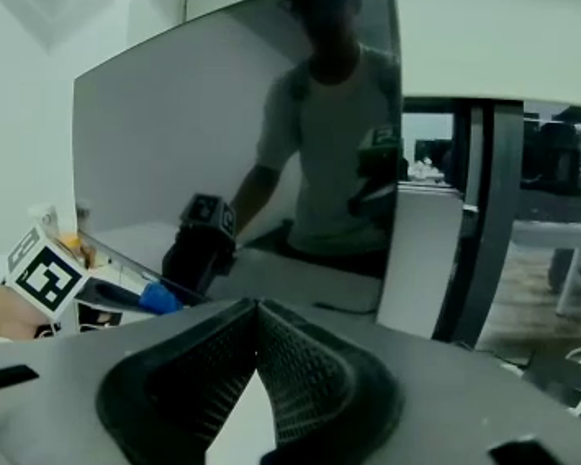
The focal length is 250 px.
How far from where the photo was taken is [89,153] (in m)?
0.373

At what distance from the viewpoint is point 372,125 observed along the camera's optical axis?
0.183 meters

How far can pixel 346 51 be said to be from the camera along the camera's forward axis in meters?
0.170

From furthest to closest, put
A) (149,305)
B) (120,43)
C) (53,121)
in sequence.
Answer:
(53,121)
(120,43)
(149,305)

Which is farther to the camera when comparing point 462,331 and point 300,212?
point 462,331

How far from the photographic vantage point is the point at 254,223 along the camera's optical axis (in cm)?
25.6

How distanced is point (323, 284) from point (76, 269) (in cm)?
26.1

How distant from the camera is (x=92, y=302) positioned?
23.9 centimetres

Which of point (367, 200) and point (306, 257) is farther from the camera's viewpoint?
point (306, 257)

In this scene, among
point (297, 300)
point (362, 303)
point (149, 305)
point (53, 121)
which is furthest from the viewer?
point (53, 121)

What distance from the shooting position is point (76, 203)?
44.8cm

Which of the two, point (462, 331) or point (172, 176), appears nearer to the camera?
point (172, 176)

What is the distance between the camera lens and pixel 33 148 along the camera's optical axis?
0.773 metres

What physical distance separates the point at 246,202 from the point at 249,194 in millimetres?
10

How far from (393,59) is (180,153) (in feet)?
0.814

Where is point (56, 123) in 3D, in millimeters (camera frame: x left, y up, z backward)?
(1095, 465, -780)

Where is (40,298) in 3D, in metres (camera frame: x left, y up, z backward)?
(0.251, -0.083, -0.183)

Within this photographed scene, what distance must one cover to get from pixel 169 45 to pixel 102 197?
307mm

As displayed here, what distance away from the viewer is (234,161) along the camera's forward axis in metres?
0.244

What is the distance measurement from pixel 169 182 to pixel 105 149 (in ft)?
0.616

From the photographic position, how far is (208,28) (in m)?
0.205

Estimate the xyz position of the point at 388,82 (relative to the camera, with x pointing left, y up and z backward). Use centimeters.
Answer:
(-8.1, 11.3, -16.7)

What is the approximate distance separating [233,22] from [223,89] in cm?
7.5
